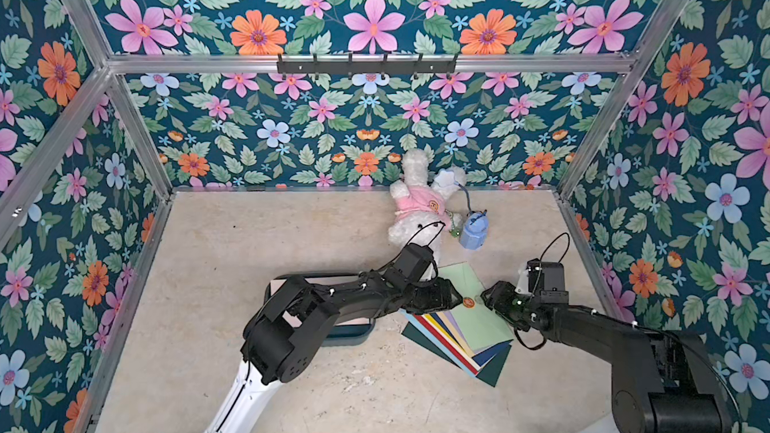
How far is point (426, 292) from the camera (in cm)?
86.6
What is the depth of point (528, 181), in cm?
124.8
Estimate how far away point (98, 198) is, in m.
0.964
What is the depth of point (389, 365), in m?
0.899
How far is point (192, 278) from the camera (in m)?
1.050
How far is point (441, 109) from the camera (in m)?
1.068
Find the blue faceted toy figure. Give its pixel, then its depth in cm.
(476, 224), 103.4 cm
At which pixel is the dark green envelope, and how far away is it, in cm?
(490, 376), 88.7 cm
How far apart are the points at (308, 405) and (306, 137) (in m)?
0.663
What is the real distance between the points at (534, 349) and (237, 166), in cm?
87.8
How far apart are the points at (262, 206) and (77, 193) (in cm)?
45.4
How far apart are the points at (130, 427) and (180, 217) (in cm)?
54.3
